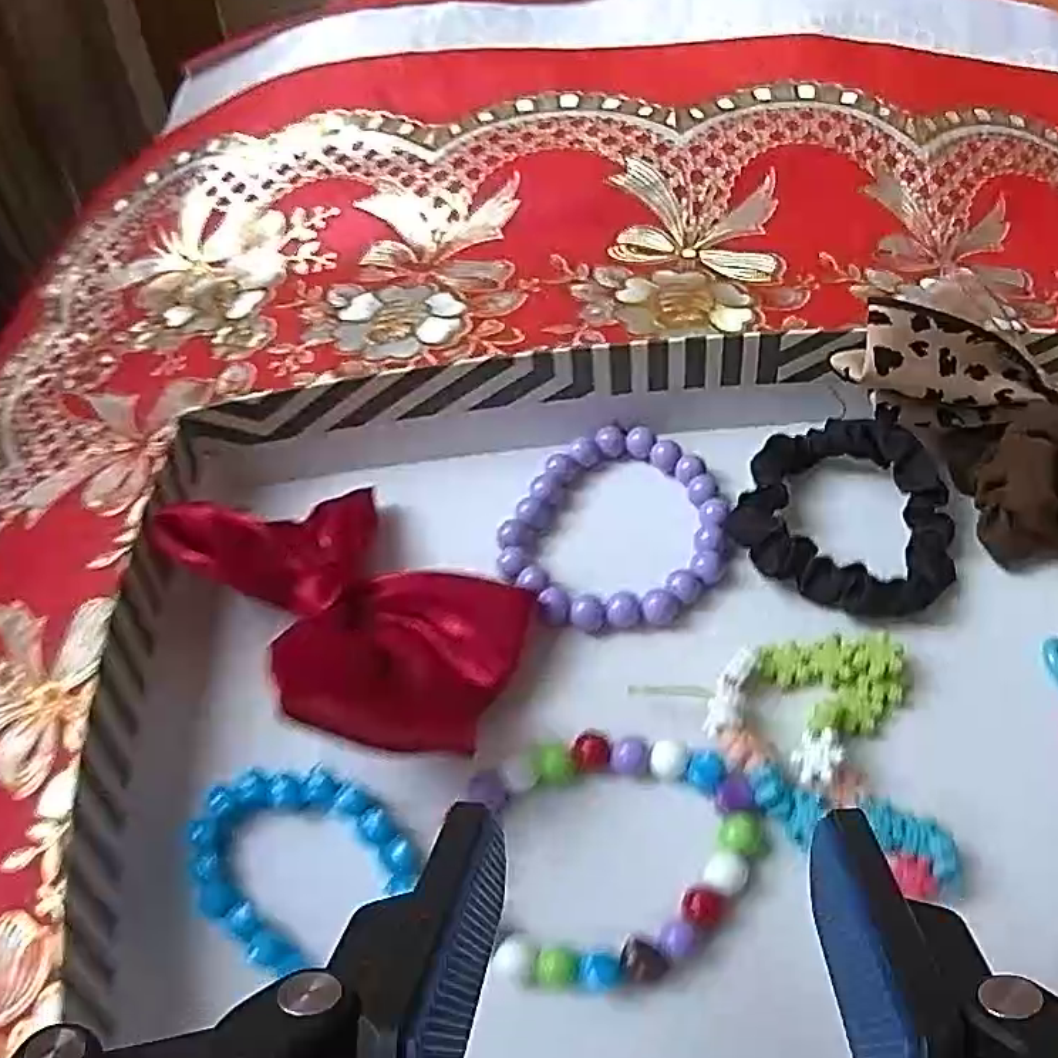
**With x counting up from the image's left edge, would assigning the black scrunchie near x=787, y=558's x to the red satin bow near x=398, y=660 by mistake give an x that is too small or too large?
a. too large b. too small**
a.

**Splitting the image with a vertical line between the black scrunchie near x=787, y=558 and the red satin bow near x=398, y=660, is the black scrunchie near x=787, y=558 in the right or left part?
a. left b. right**
b.

